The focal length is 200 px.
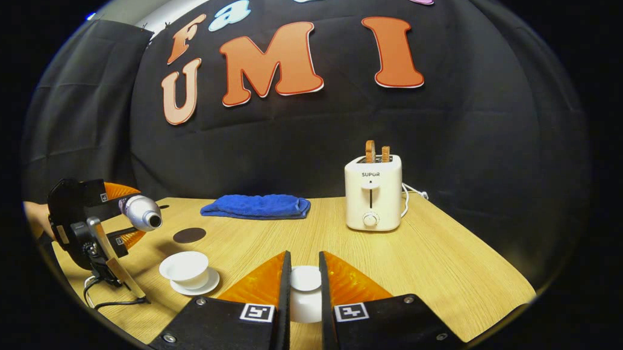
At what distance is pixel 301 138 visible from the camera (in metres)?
0.60

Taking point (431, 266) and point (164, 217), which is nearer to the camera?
point (431, 266)

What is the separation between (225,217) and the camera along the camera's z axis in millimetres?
559

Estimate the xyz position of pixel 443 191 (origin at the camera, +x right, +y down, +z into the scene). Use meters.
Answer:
(0.443, 0.065, 0.533)

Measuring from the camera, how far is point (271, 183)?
679 millimetres

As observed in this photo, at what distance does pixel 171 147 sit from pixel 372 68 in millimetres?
908

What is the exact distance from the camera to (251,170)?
67.9cm

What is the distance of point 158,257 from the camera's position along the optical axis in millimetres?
292

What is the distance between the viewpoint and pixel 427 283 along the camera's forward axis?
19.9 centimetres

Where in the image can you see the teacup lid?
(305, 279)

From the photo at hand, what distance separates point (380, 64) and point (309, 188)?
51.0cm

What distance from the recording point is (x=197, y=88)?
24.55 inches

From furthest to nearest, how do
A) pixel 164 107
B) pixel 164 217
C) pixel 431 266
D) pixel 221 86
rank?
pixel 164 107
pixel 221 86
pixel 164 217
pixel 431 266

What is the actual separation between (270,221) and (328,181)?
243 millimetres

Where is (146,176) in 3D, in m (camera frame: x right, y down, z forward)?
(-0.963, 0.022, 0.822)

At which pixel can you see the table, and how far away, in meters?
(427, 261), 0.252 meters

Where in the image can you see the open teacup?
(184, 265)

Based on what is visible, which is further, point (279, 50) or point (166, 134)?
point (166, 134)

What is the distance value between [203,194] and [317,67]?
730 millimetres

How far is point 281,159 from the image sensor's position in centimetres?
64.1
